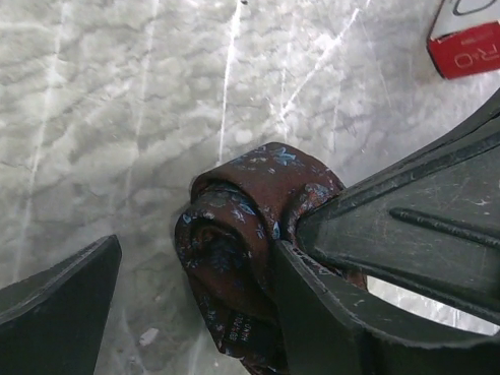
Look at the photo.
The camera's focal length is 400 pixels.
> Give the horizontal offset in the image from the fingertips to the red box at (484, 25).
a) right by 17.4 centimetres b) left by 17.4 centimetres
a) right by 17.4 centimetres
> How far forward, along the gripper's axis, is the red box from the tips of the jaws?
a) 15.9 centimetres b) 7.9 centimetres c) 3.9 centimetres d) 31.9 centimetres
a) 15.9 centimetres
